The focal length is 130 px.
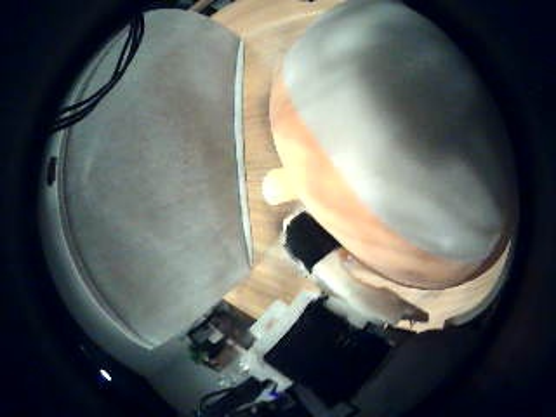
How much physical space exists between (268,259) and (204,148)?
133 mm

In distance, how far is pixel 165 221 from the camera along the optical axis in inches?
2.78

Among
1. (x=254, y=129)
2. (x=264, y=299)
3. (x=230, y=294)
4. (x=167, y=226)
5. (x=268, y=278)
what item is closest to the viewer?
(x=167, y=226)

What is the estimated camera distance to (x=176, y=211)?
0.253ft

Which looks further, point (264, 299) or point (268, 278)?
point (264, 299)

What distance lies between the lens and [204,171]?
94mm

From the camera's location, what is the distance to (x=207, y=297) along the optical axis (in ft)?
0.33

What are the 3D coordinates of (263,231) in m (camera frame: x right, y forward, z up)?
(-0.015, 0.141, -0.029)

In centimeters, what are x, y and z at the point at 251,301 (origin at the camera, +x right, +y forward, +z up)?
(-4.8, 20.5, -17.6)

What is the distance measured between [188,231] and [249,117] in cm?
11.7

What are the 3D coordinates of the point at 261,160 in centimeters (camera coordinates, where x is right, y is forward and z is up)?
(-1.5, 11.9, 4.2)

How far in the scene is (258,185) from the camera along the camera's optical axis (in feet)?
0.42

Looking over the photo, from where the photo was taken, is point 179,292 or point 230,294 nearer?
point 179,292

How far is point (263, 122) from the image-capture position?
0.11 meters

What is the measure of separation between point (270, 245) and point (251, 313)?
20.9cm

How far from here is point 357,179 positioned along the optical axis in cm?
1.3

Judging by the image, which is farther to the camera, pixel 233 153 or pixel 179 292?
pixel 233 153

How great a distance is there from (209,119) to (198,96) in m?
0.02

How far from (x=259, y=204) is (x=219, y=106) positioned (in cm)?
10.1

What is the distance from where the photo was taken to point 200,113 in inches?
3.15

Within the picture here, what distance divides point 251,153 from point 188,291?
138 mm

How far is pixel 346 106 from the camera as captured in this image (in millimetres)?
12

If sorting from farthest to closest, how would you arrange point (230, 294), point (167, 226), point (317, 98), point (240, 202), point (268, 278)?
point (230, 294)
point (268, 278)
point (240, 202)
point (167, 226)
point (317, 98)
